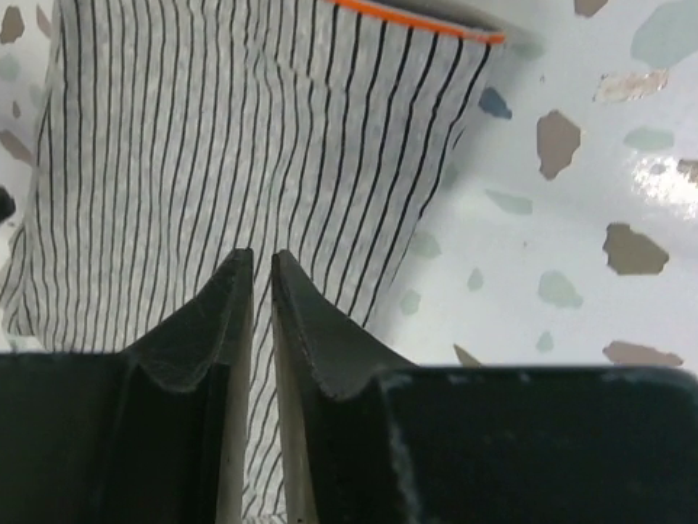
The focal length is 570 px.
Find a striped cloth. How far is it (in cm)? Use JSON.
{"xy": [240, 103], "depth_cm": 20.4}
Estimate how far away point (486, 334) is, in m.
0.20
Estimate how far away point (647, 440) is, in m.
0.03
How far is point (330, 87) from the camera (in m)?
0.17
